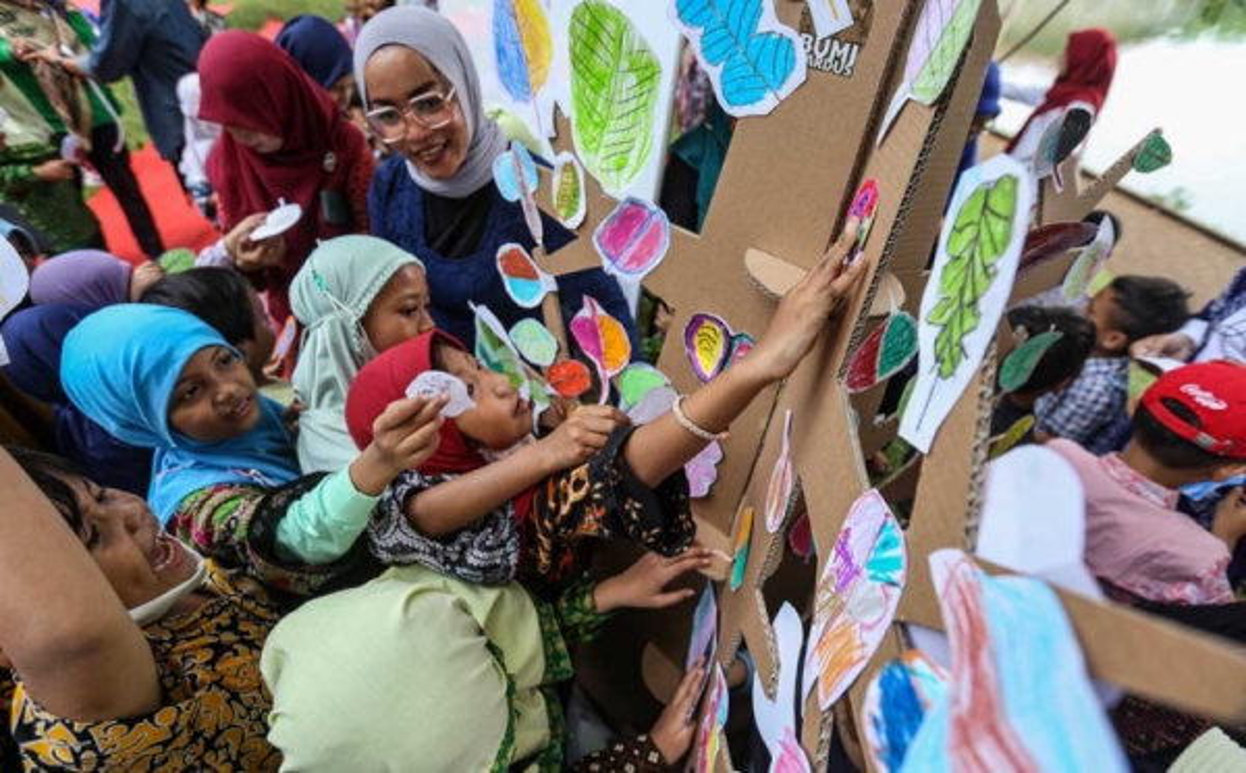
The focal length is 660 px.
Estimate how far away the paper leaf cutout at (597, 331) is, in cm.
100.6
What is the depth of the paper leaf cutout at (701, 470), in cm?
91.1
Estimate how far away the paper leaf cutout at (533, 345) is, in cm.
106.6
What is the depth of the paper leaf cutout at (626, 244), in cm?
83.6
